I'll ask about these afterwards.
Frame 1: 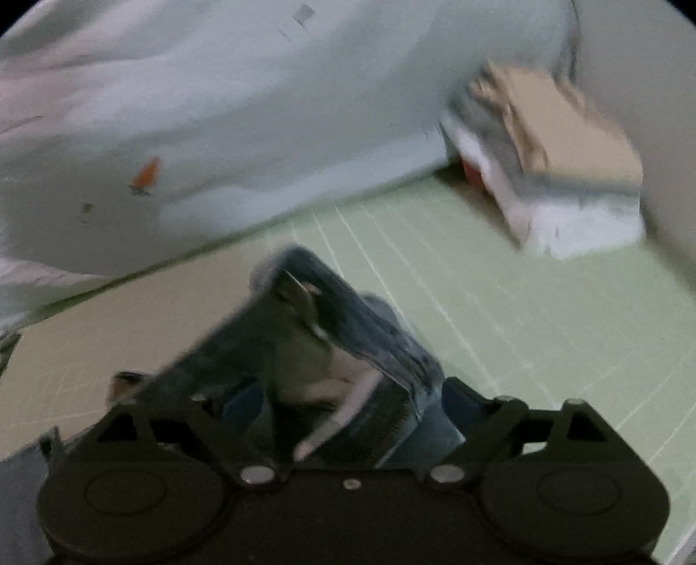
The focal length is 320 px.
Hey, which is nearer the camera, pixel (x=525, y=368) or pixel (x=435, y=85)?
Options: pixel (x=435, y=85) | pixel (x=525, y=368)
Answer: pixel (x=525, y=368)
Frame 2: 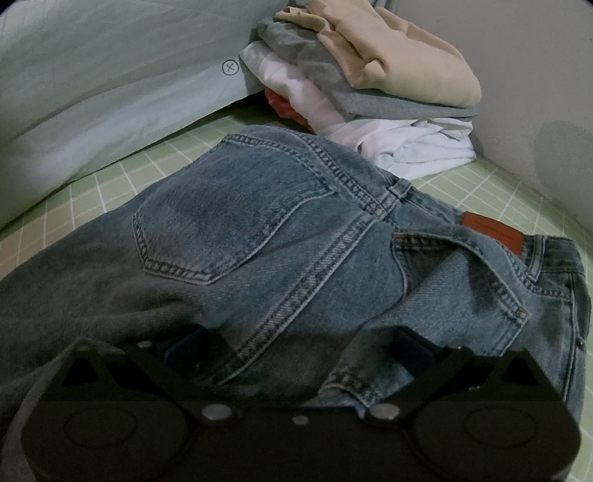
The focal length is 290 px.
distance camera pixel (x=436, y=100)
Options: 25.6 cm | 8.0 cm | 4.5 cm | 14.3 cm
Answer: 25.6 cm
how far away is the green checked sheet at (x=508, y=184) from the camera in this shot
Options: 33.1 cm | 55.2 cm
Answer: 33.1 cm
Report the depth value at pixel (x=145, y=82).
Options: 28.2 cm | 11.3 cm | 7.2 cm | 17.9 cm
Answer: 28.2 cm
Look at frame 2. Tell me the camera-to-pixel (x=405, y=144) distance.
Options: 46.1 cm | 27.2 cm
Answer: 27.2 cm
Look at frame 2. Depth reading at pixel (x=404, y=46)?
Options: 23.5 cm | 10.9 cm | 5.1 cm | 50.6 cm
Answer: 23.5 cm
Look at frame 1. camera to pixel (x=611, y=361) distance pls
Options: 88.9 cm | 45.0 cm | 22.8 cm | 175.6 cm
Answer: 22.8 cm
